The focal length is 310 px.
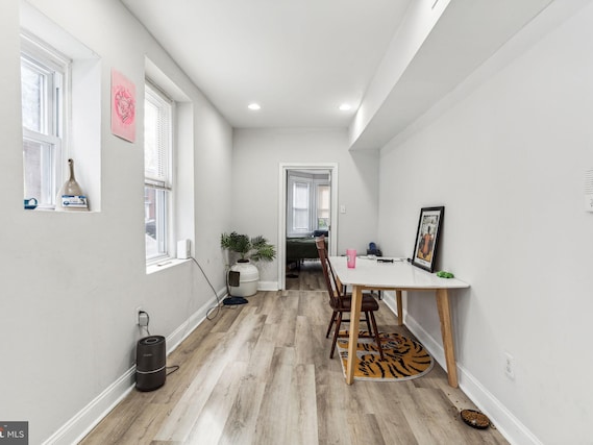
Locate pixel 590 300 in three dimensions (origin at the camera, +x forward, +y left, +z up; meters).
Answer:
(1.24, -1.14, -0.30)

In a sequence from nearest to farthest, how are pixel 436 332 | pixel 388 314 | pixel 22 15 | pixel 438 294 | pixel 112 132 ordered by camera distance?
pixel 22 15 < pixel 112 132 < pixel 438 294 < pixel 436 332 < pixel 388 314

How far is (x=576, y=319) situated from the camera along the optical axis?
1.30m

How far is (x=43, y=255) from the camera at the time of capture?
53.6 inches

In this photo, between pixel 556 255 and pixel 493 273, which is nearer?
pixel 556 255

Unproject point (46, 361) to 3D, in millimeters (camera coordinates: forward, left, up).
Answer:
(1386, 1129, -625)

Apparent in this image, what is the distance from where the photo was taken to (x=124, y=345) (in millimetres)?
1967

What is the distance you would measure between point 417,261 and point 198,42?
8.53 feet

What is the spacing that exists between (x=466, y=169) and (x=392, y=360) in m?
1.55

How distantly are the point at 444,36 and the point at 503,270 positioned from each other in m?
1.29

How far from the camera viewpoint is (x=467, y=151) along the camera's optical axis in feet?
7.12

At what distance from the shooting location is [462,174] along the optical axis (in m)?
2.24

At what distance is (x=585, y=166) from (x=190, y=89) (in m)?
2.99

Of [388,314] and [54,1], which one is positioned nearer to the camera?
[54,1]

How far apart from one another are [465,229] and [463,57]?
3.55ft

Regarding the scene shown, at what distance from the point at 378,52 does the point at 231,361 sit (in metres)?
2.73

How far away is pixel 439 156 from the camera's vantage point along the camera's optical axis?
263 cm

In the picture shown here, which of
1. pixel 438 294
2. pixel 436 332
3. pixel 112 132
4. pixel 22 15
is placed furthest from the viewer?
pixel 436 332

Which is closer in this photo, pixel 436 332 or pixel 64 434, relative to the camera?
pixel 64 434

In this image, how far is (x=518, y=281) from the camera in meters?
1.64

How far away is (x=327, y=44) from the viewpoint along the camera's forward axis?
7.95ft

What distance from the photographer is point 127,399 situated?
1907mm

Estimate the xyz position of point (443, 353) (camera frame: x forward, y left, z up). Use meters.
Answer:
(2.42, -1.12, -1.00)
